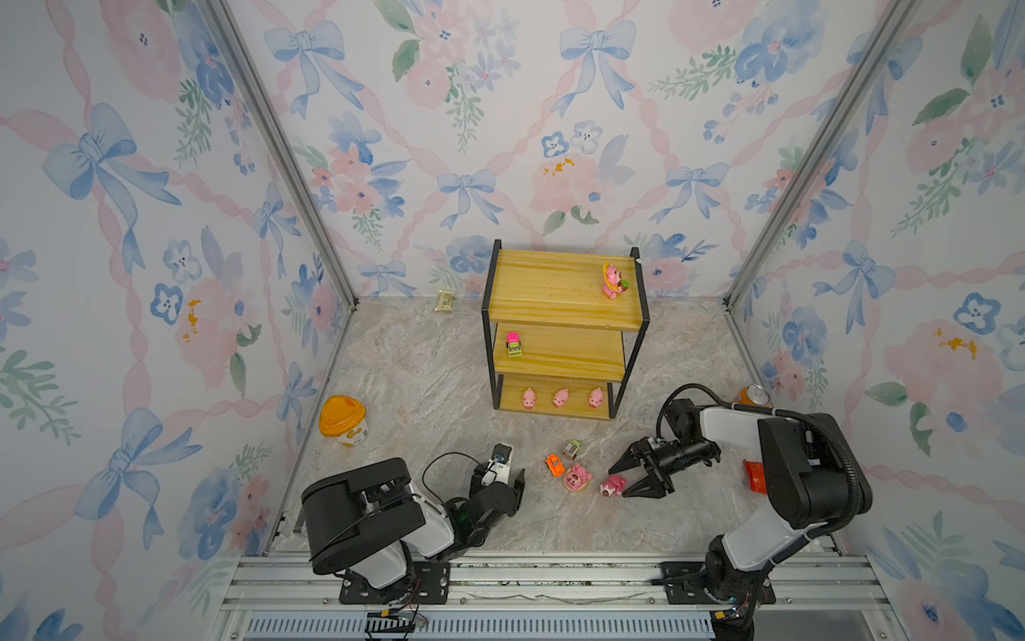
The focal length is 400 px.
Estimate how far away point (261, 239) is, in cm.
84.4
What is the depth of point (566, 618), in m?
0.723
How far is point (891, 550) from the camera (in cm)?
73.3
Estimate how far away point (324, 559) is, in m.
0.425
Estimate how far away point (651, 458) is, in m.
0.786
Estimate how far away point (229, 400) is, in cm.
73.9
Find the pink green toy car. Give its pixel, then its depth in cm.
(514, 344), 86.0 cm
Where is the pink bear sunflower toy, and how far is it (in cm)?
(613, 284), 72.4 cm
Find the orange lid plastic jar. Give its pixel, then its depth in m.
(343, 418), 0.851 m
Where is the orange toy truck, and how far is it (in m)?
(557, 468), 0.881 m
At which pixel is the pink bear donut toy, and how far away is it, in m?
(576, 478), 0.855 m
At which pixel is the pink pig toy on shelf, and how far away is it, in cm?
(596, 399), 97.6 cm
